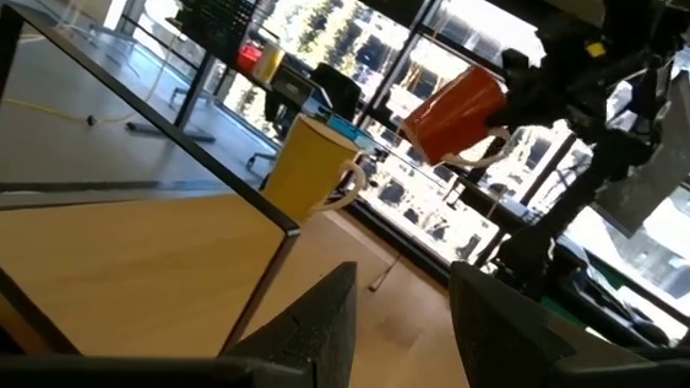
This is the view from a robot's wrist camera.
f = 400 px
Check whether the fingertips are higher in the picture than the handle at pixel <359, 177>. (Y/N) N
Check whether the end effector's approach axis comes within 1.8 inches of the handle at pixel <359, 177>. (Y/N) N
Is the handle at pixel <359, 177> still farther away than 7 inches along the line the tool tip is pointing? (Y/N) Y
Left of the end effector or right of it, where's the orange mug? Right
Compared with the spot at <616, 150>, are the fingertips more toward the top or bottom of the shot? Bottom
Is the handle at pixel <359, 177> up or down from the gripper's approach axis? Down
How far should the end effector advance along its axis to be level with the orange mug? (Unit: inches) 16.6 inches
